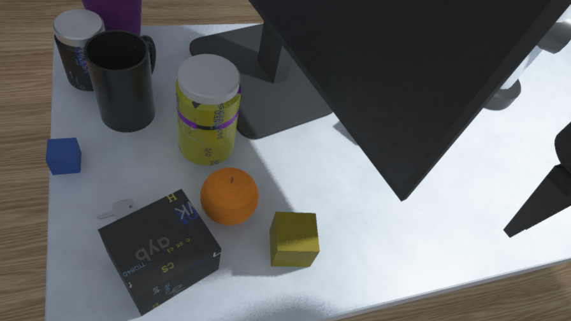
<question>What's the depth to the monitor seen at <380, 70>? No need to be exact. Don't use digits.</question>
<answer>Four hundred twenty-six millimetres</answer>
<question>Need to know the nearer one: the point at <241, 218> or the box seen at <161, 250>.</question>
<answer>The box seen at <161, 250></answer>
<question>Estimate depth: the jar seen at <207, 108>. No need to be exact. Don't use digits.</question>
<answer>Four hundred seventy-one millimetres</answer>
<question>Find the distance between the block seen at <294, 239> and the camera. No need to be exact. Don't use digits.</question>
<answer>Four hundred seventy-six millimetres</answer>
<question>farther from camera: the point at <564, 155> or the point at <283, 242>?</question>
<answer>The point at <283, 242></answer>
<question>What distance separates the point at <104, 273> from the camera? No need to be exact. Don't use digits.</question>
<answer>Four hundred sixty-five millimetres</answer>
